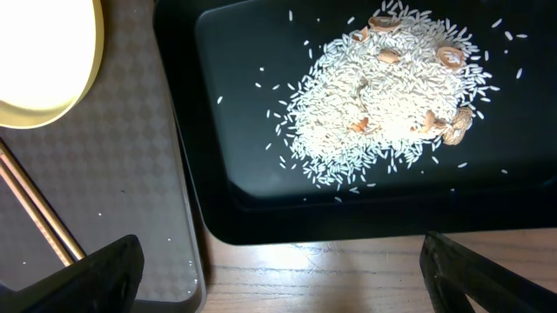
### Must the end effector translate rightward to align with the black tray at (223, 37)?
no

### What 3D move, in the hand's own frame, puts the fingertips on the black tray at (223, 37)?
left by 1.6 in; up by 2.5 in; forward by 6.3 in

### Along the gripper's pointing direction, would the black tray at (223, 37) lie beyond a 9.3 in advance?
no

